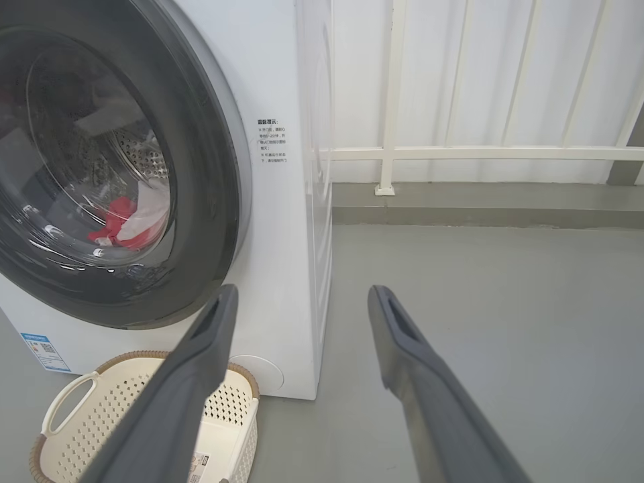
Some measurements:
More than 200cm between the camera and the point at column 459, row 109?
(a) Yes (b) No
(b)

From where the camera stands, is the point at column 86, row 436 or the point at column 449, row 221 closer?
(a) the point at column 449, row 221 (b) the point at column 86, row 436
(b)

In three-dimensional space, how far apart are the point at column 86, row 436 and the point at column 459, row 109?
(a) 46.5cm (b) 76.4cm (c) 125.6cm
(c)

